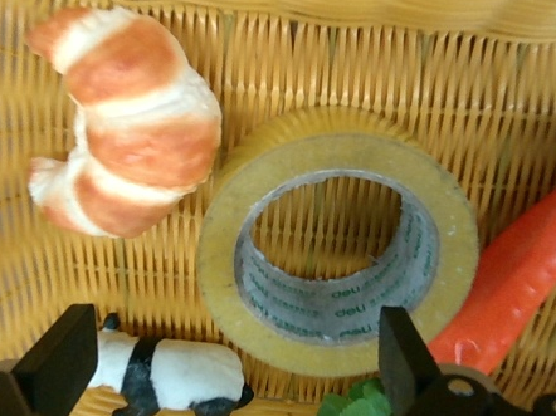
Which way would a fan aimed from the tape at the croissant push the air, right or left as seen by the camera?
left
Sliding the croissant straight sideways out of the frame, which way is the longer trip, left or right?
right
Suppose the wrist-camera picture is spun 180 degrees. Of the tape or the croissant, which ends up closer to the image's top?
the tape
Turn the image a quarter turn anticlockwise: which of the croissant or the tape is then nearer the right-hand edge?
the tape
